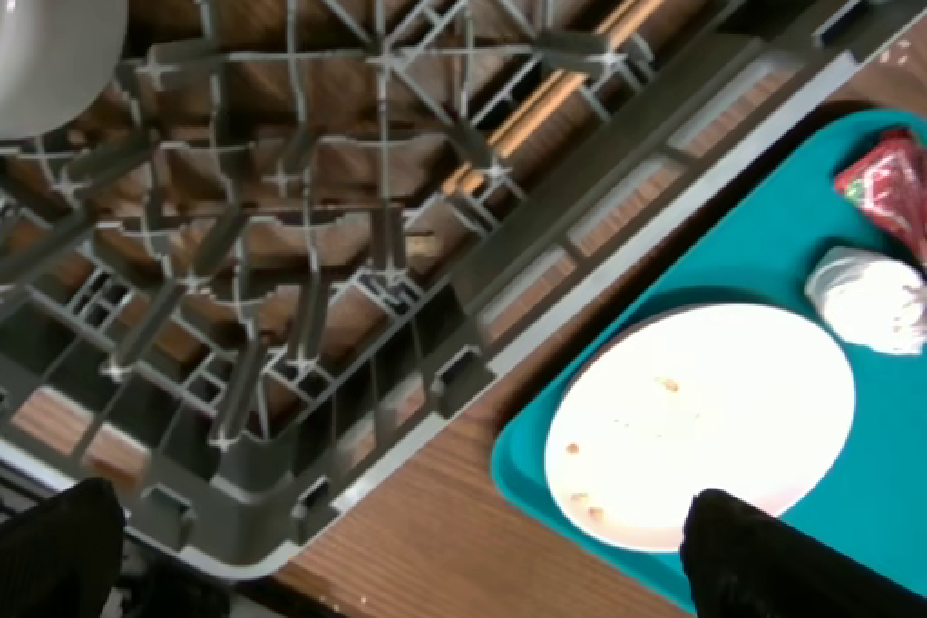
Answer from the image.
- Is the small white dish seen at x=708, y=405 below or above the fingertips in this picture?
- above
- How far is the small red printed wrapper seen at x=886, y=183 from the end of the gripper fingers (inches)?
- 13.1 inches
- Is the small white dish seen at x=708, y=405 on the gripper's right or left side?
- right
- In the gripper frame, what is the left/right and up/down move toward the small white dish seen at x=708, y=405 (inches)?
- right: 7.4 inches; down: 5.7 inches
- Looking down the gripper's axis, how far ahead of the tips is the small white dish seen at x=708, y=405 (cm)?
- 22.9 centimeters
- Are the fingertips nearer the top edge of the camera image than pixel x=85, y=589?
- yes
